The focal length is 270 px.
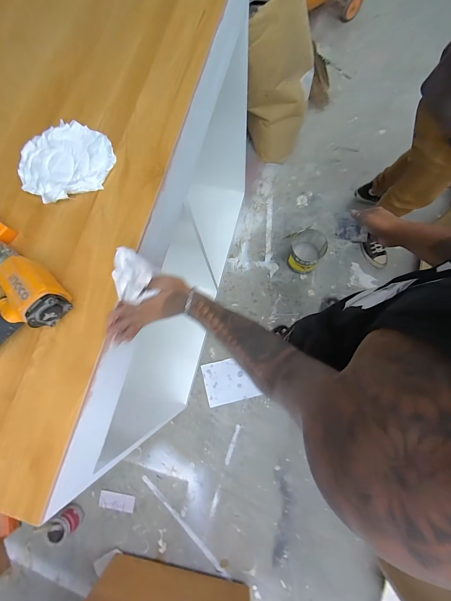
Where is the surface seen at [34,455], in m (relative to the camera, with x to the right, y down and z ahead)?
(-0.273, 0.222, 0.382)

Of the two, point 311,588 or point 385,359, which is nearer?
point 385,359

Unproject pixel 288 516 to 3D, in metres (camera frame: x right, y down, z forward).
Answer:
(0.276, 0.955, 1.183)

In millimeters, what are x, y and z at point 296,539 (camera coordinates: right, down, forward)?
(304, 1028, 1152)

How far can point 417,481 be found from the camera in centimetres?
13.3

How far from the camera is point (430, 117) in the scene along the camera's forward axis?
0.743 meters

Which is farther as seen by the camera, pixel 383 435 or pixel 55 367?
pixel 55 367

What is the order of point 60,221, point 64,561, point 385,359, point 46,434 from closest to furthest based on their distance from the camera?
point 385,359, point 46,434, point 60,221, point 64,561

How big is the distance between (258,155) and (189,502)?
1834 mm

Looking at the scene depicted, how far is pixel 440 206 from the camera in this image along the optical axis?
1361 millimetres

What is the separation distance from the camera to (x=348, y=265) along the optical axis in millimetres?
1423

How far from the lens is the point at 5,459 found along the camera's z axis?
0.386m

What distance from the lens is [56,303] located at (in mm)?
385

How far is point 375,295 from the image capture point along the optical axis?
386 millimetres

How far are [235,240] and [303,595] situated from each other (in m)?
1.669

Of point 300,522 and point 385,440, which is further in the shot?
point 300,522

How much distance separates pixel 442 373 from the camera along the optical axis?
0.527 feet

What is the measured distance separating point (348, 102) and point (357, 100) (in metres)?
0.051

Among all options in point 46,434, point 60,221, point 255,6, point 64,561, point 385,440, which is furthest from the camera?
point 64,561

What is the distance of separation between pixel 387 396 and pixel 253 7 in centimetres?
152.3

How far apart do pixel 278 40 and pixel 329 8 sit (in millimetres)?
992

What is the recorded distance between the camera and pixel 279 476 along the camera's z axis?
48.41 inches

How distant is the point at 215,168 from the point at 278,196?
1.257 feet
